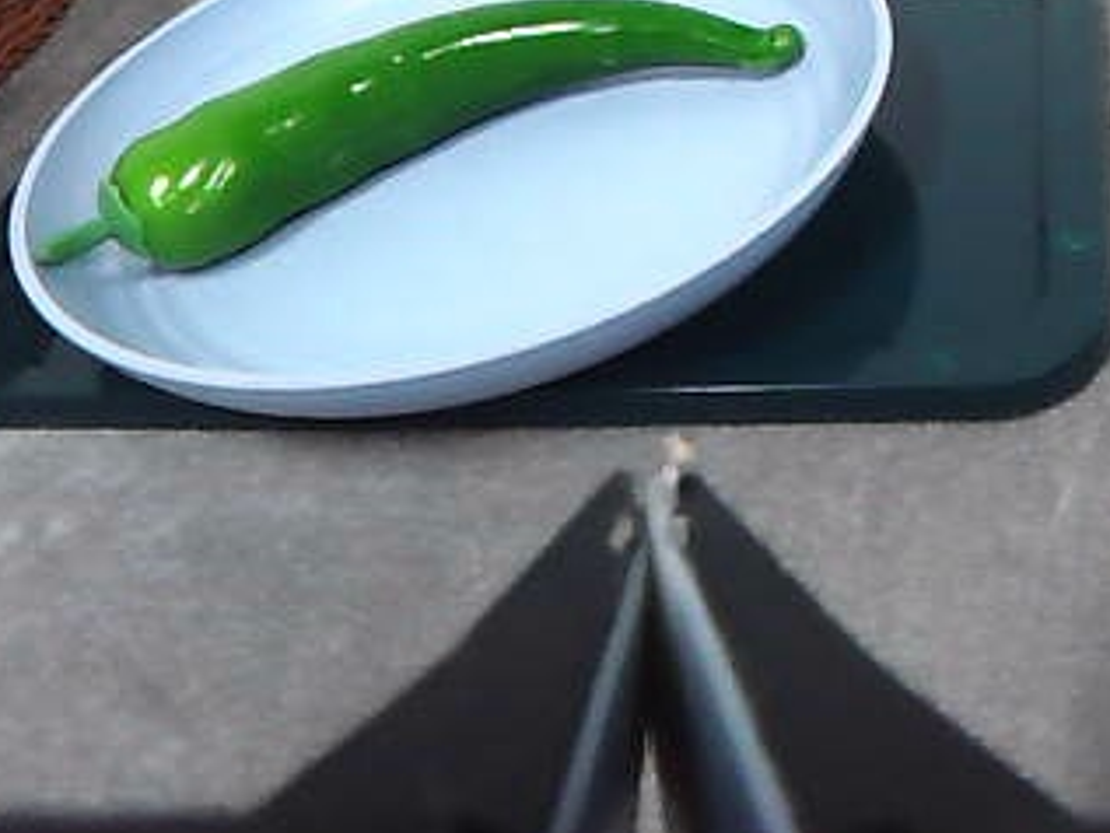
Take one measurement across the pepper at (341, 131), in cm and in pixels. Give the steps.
Physical size ≈ 14.5 cm
Edge pixels: (96, 214), (700, 11)
Size in pixels = √((700 − 96)² + (214 − 11)²) = 637 px
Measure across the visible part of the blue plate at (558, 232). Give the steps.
Physical size ≈ 18.9 cm
Edge pixels: (28, 298), (885, 12)
Size in pixels = √((885 − 28)² + (298 − 12)²) = 903 px
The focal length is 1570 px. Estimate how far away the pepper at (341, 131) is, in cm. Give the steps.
Distance = focal length × physical size / size in pixels = 1570 × 14.5 / 637 = 35.7 cm
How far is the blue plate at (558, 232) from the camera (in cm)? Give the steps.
Distance = focal length × physical size / size in pixels = 1570 × 18.9 / 903 = 32.9 cm
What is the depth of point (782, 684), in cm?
9.2
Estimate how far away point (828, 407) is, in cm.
29.3
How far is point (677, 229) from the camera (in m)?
0.334
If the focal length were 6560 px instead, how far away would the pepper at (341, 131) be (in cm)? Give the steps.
Distance = focal length × physical size / size in pixels = 6560 × 14.5 / 637 = 149.3 cm
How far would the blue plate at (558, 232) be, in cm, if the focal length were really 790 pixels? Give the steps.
Distance = focal length × physical size / size in pixels = 790 × 18.9 / 903 = 16.5 cm
